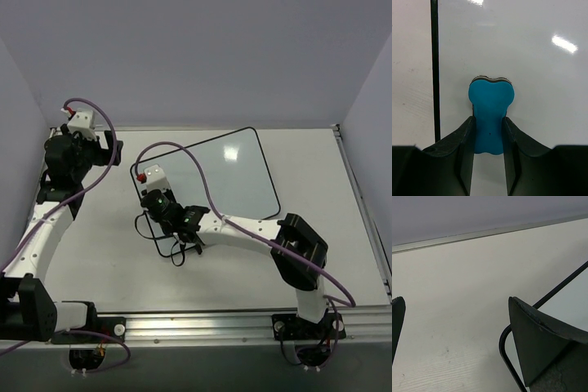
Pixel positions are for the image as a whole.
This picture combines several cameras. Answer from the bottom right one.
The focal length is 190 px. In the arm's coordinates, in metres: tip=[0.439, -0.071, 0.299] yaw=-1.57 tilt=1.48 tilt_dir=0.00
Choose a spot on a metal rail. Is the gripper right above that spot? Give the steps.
Metal rail: at (454, 237)
Spot straight below the gripper: (456, 367)
Offset right in the picture ≈ -0.019 m
Offset up in the picture ≈ 0.357 m
Picture right, in the arm's axes = (cos(yaw), sin(yaw)) = (cos(-1.57), sin(-1.57)) = (0.001, -1.000)
Picture up, in the arm's axes = (-sin(yaw), cos(yaw)) = (1.000, 0.001)
Move = offset right × picture right + offset up × picture up = -0.019 × (0.001, -1.000) + 0.357 × (1.000, 0.001) = (0.357, 0.019) m
Target = tip + move = (0.439, -0.071) + (0.357, 0.019) = (0.796, -0.052) m
Distance to move = √(0.357² + 0.019²) = 0.358 m
Lined up (within 0.02 m)? 0.358 ≥ 0.02, so no
